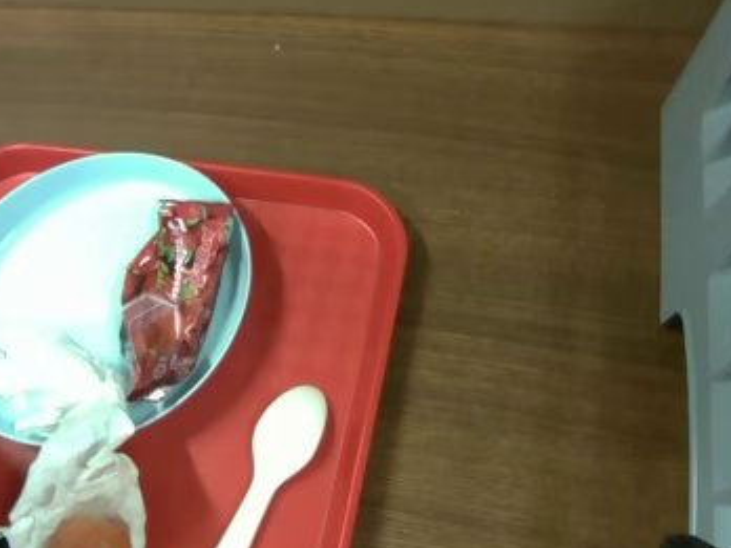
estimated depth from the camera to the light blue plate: 41 centimeters
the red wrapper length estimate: 11 centimeters
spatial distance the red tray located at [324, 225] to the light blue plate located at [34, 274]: 18 centimeters
